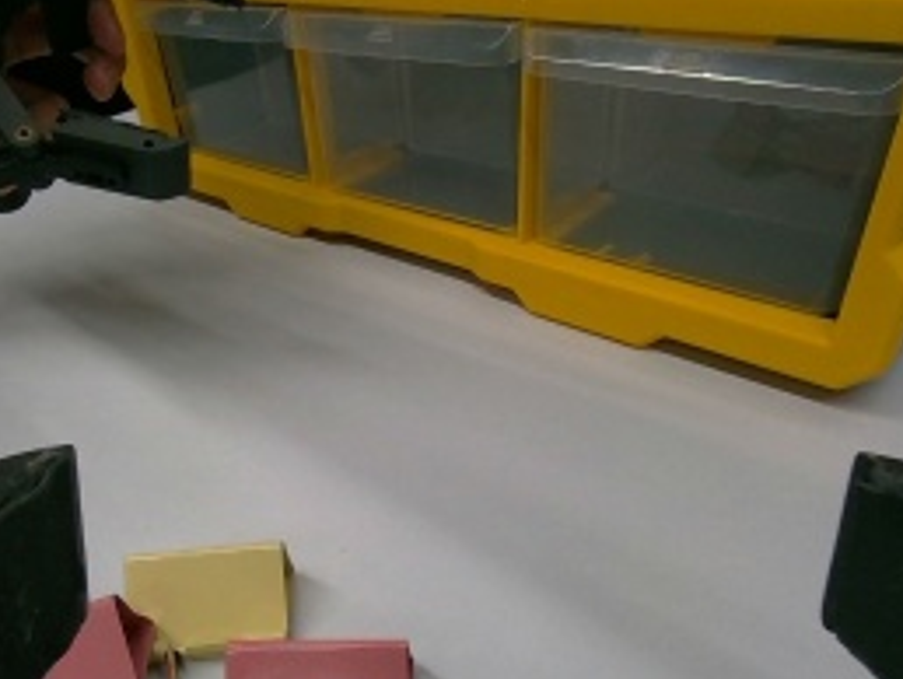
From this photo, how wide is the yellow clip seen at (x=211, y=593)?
Approximately 2.6 centimeters.

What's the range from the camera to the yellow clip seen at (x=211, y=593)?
Approximately 19.2 centimeters.

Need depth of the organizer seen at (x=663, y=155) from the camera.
Approximately 25.5 centimeters.

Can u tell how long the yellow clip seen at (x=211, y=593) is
Approximately 3.9 centimeters.

